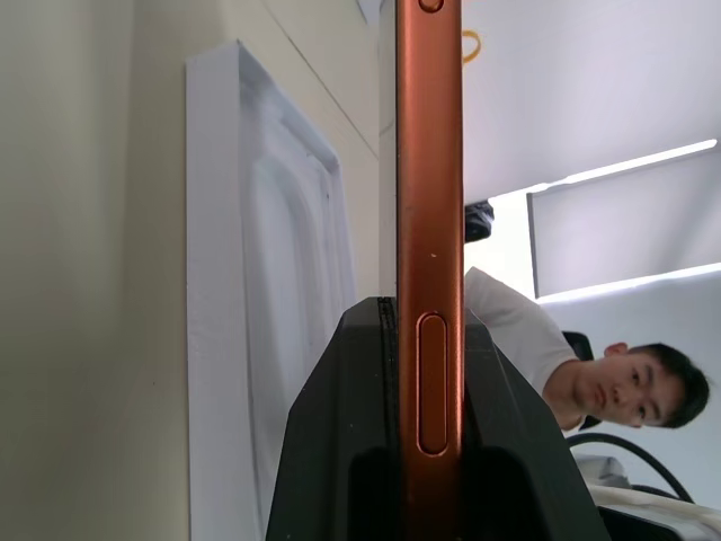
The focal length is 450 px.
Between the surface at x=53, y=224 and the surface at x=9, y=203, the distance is nine millimetres.
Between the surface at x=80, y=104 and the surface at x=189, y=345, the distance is sixty-nine millimetres.
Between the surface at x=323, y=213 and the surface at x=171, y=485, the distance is one hundred sixty millimetres.
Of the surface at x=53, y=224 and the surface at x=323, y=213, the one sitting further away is the surface at x=323, y=213.
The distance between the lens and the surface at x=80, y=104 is one hundred six millimetres.
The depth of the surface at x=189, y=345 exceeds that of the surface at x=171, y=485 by twenty-one millimetres.
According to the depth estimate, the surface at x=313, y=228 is two hundred twenty-seven millimetres from the camera.
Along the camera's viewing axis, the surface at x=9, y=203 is eighty-five millimetres out.
